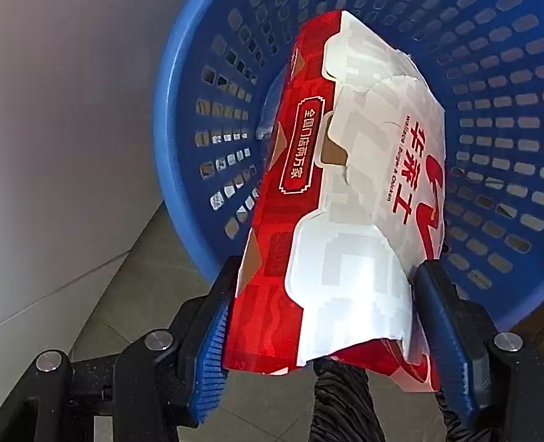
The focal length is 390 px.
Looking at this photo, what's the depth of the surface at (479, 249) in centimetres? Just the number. 24.4
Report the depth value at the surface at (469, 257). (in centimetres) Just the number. 24.7
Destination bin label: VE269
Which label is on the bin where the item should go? The item should go in the bin labelled VE269.
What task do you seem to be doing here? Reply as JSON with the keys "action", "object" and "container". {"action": "putting in or taking out", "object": "red-and-white food package", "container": "blue plastic basket"}
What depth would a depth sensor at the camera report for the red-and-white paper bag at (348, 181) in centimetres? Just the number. 8.5
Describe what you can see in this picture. Your gripper's two dark jaws are around a crumpled red-and-white food package with Chinese writing, which is over a blue plastic basket with a perforated wall.
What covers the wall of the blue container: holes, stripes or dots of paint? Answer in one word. Holes
